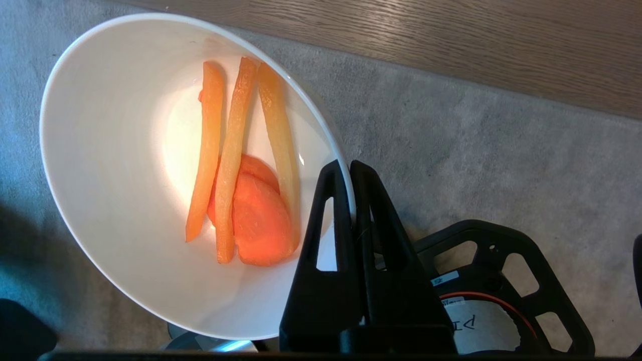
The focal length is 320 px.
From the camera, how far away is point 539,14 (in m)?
0.629

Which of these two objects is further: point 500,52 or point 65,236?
point 65,236

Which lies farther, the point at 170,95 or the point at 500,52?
the point at 500,52

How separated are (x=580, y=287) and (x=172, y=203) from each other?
947 mm

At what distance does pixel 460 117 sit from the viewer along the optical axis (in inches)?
27.59

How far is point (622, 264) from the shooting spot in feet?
2.422

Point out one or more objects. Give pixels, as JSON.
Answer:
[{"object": "scraps", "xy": [241, 165]}, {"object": "white bowl", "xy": [126, 165]}]

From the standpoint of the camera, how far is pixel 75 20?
2.487 ft

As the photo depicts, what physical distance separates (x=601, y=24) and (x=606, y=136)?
0.725 feet

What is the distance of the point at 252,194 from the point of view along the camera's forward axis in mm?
145

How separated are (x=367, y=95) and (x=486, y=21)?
0.895 ft

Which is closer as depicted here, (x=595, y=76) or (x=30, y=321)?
(x=595, y=76)

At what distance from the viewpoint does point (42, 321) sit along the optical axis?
3.389 feet

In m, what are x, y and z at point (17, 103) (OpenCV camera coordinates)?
(-0.801, -0.206, 0.837)

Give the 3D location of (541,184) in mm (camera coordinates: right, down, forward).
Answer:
(484, 5, 715)

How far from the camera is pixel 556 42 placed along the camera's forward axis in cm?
63.7

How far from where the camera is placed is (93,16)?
2.445 feet

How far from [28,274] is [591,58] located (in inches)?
62.02
